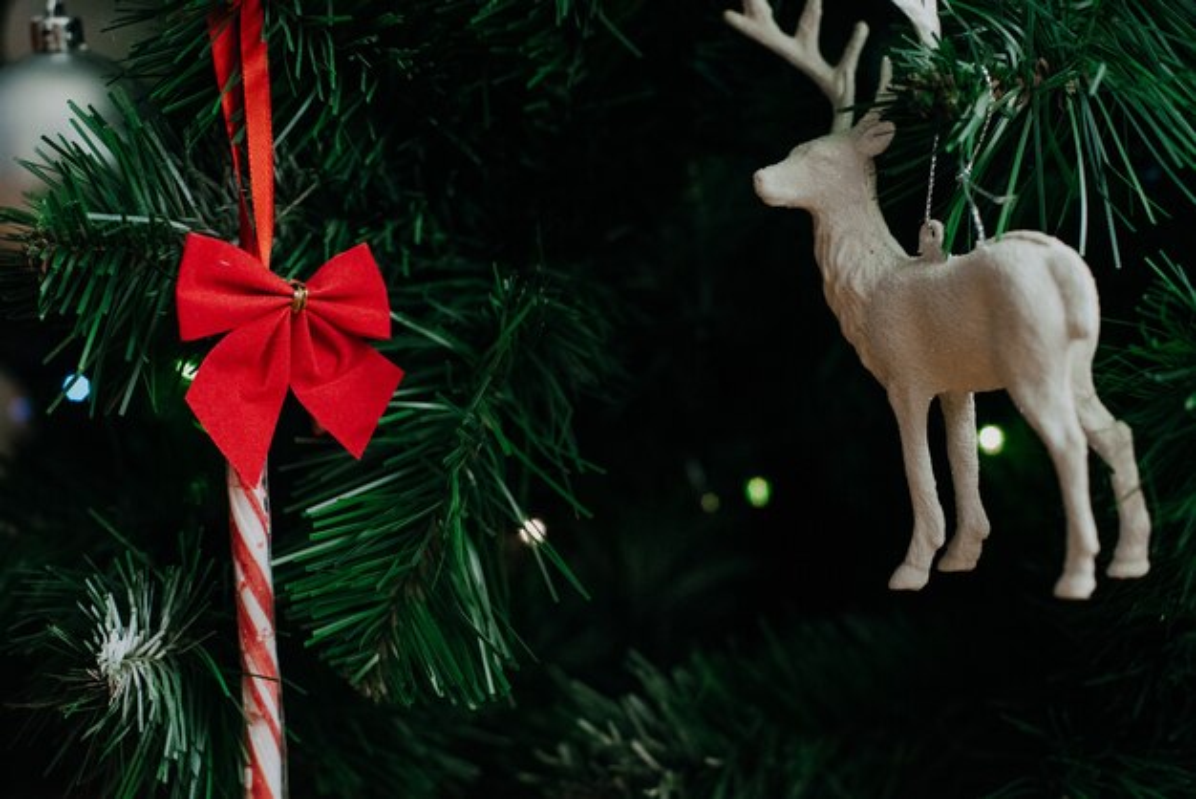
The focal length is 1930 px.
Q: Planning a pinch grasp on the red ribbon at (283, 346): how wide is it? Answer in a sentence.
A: The red ribbon at (283, 346) is roughly 63 millimeters across.
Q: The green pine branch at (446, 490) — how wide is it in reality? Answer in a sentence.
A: To grasp the green pine branch at (446, 490), the gripper must open about 82 millimeters.
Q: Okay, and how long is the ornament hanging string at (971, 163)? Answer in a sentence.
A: The overall length of the ornament hanging string at (971, 163) works out to 42 millimeters.
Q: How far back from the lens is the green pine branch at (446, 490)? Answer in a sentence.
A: The distance between the lens and the green pine branch at (446, 490) is 531 millimeters.
